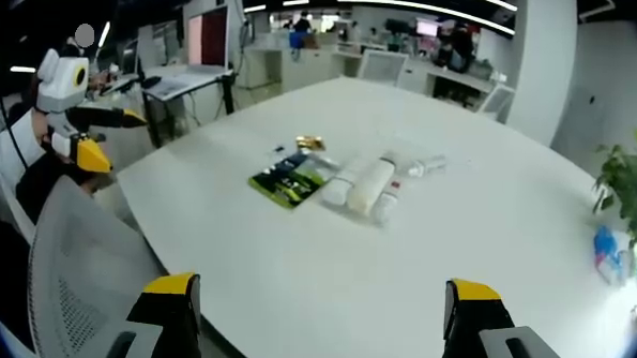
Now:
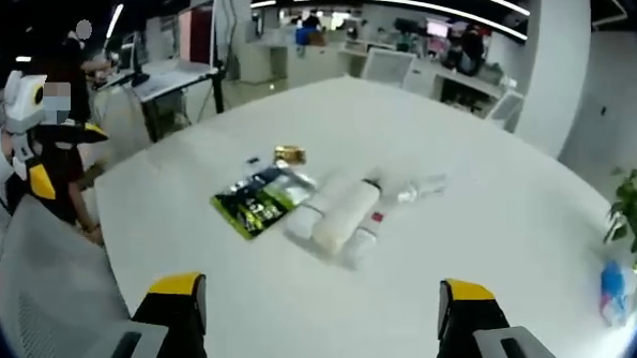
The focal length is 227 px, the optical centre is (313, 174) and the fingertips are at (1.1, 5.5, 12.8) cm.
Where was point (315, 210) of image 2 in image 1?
[346, 181]
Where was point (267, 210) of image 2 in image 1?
[301, 186]
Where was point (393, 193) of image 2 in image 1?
[404, 169]
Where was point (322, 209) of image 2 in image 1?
[352, 180]
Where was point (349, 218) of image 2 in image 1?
[374, 185]
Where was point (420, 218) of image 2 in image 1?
[428, 188]
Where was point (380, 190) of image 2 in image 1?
[394, 165]
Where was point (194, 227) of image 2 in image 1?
[236, 204]
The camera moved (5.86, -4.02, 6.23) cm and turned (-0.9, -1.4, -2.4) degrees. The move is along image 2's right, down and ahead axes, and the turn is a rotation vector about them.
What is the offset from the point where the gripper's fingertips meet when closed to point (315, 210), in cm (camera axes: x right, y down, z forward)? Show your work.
Same point in image 1: (346, 181)
Lens distortion: small
With the camera's turn undone = (346, 181) rotated by (0.9, 1.4, 2.4) degrees = (351, 179)
Parallax in x = 351 - 315 = 36 px
Pixels from centre = 351 - 313 = 38 px
Depth = (focal length * move right - pixels from centre * move ahead) / parallax = (227 * 5.86 - 38 * 6.23) / 36 = (1330.22 - 236.74) / 36 = 1093.48 / 36 = 30.4 cm
Right of the camera = (x - centre x) * depth / focal length = (315 - 313) * 30.4 / 227 = 0.3 cm
Down from the camera = (y - centre y) * depth / focal length = (210 - 174) * 30.4 / 227 = 4.8 cm
Offset = (right, down, depth) - fingertips = (0.3, 4.8, 30.4) - (1.1, 5.5, 12.8) = (-0.8, -0.7, 17.6) cm
If I closed now, would that point be between the fingertips? no
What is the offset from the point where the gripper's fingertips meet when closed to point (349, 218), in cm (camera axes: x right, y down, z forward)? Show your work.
Same point in image 1: (374, 185)
Lens distortion: small
With the camera's turn undone = (374, 185) rotated by (0.9, 1.4, 2.4) degrees = (379, 184)
Parallax in y = 184 - 218 = -34 px
Pixels from centre = 184 - 174 = 10 px
Depth = (focal length * move down - pixels from centre * move ahead) / parallax = (227 * (-4.02) - 10 * 6.23) / (-34) = (-912.54 - 62.3) / (-34) = -974.84 / (-34) = 28.7 cm
Right of the camera: about 4.7 cm
Down from the camera: about 5.6 cm
Offset = (right, down, depth) - fingertips = (4.7, 5.6, 28.7) - (1.1, 5.5, 12.8) = (3.6, 0.1, 15.9) cm
If I closed now, would that point be between the fingertips? no
